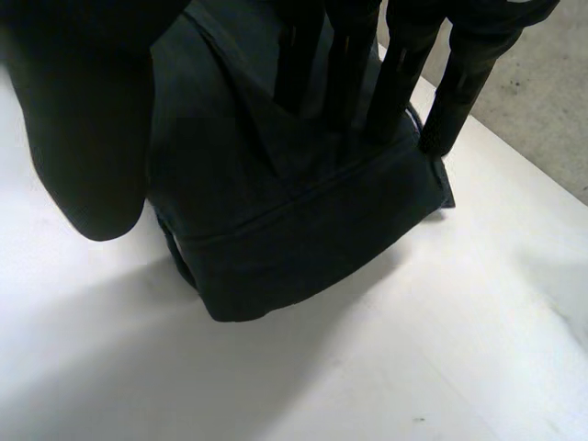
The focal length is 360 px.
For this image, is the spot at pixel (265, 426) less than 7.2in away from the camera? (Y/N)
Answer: Y
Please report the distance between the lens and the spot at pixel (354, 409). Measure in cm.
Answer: Approximately 15.2cm.
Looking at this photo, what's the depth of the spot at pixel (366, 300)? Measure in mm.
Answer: Its depth is about 199mm.
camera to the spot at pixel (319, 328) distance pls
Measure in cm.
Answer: The spot at pixel (319, 328) sits about 17.3cm away.
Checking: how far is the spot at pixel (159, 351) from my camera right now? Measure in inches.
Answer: Around 5.3in.
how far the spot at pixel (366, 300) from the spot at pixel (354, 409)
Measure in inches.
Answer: Somewhere around 2.4in.
